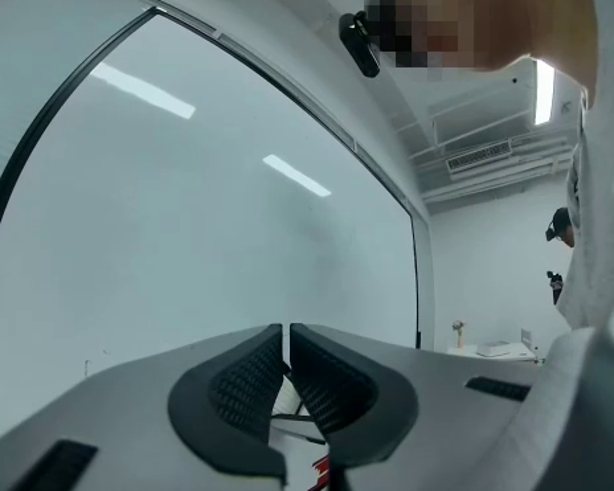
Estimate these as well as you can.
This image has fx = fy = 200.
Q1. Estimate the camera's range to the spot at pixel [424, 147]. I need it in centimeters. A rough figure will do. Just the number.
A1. 257

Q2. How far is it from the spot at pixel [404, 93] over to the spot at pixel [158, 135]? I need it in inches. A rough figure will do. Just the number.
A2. 101

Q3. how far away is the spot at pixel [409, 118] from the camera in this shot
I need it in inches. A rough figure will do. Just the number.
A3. 85

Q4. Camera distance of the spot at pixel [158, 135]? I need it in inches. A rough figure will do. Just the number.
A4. 7

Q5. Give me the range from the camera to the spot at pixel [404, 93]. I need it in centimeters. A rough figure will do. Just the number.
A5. 178

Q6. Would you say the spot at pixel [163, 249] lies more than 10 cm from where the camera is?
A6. Yep.

